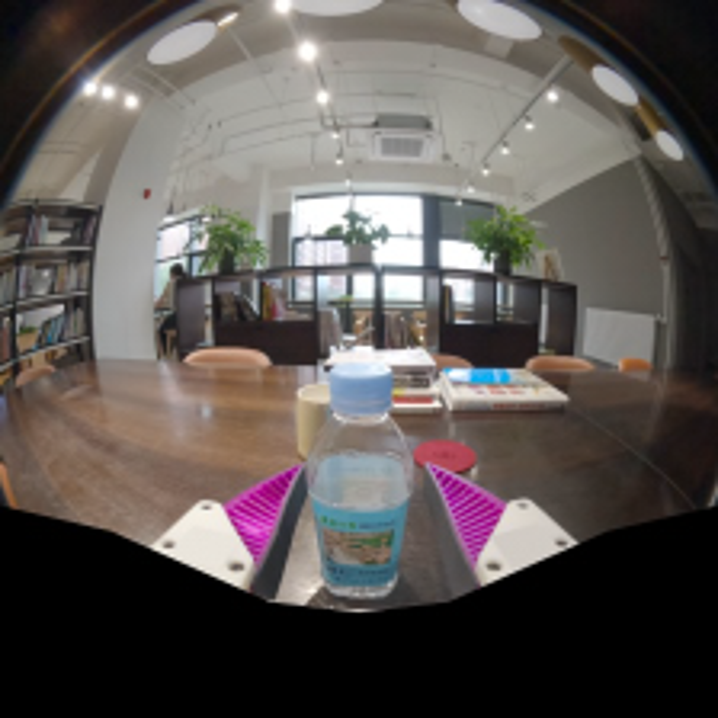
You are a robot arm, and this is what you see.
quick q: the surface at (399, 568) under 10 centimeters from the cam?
no
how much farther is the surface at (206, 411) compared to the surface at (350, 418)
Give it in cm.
36 centimeters
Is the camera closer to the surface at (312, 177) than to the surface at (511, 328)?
no
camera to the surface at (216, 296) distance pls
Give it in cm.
175 centimeters
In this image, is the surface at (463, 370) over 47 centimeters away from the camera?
yes
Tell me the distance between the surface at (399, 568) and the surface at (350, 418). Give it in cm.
16 centimeters
